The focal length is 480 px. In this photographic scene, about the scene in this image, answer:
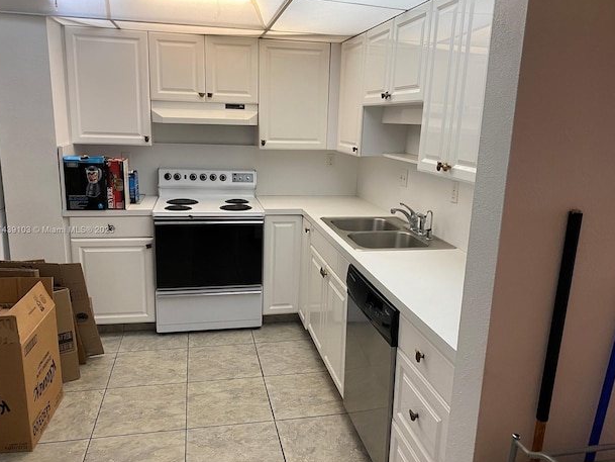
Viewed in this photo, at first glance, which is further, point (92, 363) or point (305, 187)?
point (305, 187)

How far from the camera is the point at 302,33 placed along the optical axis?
3106 millimetres

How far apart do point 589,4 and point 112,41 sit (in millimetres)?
2953

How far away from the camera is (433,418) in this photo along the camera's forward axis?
4.97 ft

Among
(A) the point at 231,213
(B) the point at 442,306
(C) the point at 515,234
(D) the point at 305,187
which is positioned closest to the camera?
(C) the point at 515,234

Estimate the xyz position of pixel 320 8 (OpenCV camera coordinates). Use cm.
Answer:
(7, -114, 244)

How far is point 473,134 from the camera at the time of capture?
181 centimetres

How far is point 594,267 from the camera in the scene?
1.09 m

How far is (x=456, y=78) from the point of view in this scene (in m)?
1.92

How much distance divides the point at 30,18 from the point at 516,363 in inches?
122

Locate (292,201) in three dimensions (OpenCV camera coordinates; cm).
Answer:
(-12, -22, 367)

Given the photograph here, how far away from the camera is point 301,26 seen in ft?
9.50

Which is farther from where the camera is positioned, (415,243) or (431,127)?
(415,243)

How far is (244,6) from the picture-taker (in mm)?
2657

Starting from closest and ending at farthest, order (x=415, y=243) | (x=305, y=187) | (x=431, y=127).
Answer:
(x=431, y=127)
(x=415, y=243)
(x=305, y=187)

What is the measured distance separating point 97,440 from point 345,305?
1347 mm

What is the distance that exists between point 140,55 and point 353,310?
2.25 m

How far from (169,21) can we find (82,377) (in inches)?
85.8

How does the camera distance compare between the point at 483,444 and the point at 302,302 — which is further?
the point at 302,302

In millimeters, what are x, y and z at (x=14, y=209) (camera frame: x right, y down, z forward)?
(-1833, -133, 2998)

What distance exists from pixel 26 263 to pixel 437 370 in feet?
7.57

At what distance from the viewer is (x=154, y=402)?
2.59 metres

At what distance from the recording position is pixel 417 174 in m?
2.94
